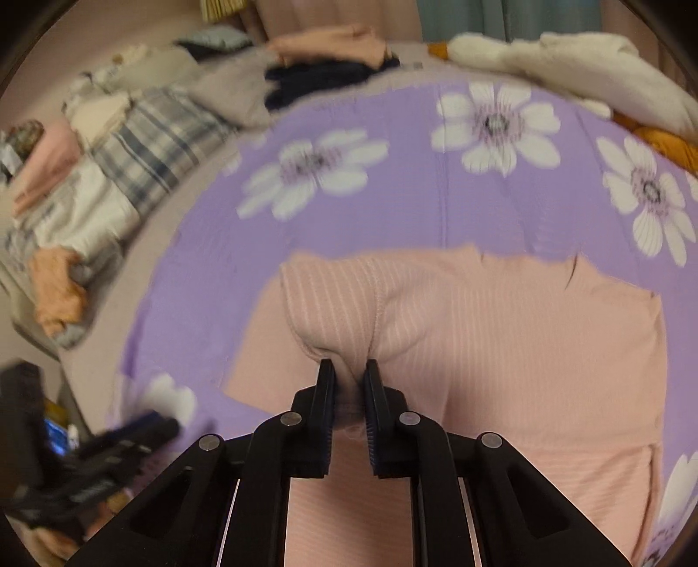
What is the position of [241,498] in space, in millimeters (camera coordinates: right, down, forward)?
(-24, 44, 45)

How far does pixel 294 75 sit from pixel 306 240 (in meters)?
0.479

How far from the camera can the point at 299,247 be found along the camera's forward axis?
11.83 inches

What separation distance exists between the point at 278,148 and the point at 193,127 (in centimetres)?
32.7

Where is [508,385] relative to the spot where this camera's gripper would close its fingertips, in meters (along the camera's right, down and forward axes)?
(0.117, 0.027, 0.037)

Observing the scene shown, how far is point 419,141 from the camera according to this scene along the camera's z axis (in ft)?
1.226

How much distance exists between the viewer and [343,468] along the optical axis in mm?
164

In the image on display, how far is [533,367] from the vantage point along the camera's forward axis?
6.58 inches

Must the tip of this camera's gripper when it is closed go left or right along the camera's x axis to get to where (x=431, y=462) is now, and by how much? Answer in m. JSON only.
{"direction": "right", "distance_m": 0.020}

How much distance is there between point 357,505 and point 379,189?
339 millimetres

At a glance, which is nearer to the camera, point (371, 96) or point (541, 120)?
point (541, 120)

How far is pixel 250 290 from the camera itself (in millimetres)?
285

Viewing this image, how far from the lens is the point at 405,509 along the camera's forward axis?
0.454ft

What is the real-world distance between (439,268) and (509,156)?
0.240 m

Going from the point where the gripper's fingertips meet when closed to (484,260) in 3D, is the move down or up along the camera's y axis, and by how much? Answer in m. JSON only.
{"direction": "up", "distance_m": 0.074}

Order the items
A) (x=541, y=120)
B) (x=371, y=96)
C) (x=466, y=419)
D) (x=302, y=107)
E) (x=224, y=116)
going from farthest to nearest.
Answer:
(x=224, y=116), (x=302, y=107), (x=371, y=96), (x=541, y=120), (x=466, y=419)

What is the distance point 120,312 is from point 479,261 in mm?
525

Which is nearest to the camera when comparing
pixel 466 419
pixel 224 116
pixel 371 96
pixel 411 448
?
pixel 411 448

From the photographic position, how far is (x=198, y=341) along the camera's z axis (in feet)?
0.868

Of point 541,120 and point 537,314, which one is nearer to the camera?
point 537,314

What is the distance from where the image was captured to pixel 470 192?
28.9cm

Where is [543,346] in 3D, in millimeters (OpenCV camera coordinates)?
(156, 37, 172)

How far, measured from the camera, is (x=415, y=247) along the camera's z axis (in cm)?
26.3

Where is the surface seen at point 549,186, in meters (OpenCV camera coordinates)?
(0.265, -0.149, 0.257)

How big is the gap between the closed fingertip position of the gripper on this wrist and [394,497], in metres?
0.103

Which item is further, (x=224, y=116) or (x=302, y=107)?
(x=224, y=116)

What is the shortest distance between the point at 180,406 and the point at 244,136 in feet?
2.188
